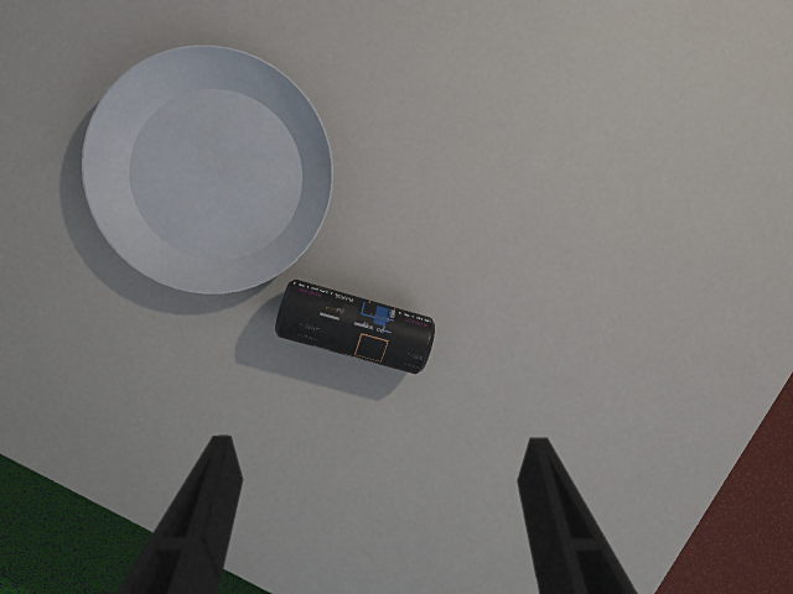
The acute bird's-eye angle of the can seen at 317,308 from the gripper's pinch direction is 15°.
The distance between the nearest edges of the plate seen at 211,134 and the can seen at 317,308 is 0.01 metres.
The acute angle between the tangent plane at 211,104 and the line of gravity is 90°.
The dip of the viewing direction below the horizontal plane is 84°.
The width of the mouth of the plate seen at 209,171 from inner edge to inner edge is 0.21 metres.
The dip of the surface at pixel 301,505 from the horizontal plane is 0°.
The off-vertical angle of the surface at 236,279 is 47°.
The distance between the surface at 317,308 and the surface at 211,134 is 0.19 metres.
